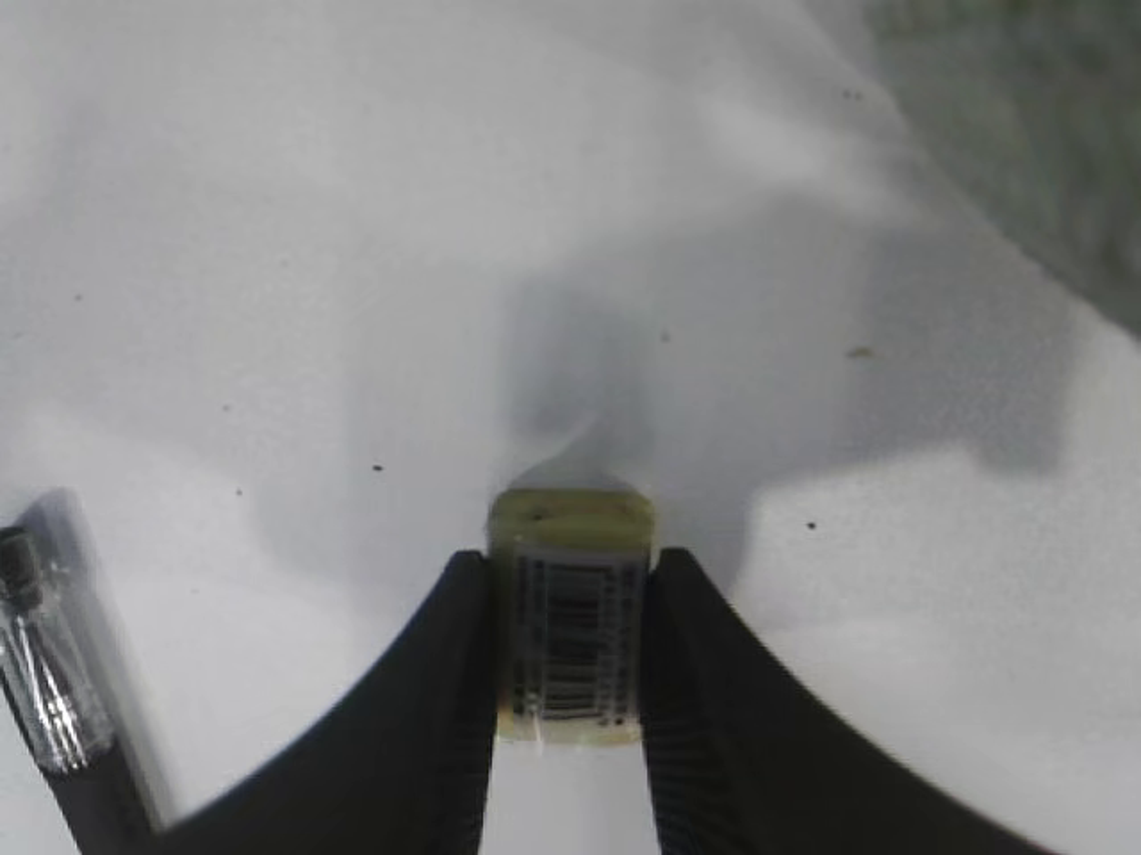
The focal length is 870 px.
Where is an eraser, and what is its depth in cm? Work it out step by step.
Location: (571, 615)
Edges: (571, 469), (571, 743)
Size in the image = 743 − 469 = 274 px
Real size ≈ 3.6 cm
Distance from the camera = focal length × real size / size in the image = 870 × 3.6 / 274 = 11.4 cm
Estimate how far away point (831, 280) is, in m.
0.108
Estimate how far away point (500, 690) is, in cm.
11.3
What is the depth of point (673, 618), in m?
0.096
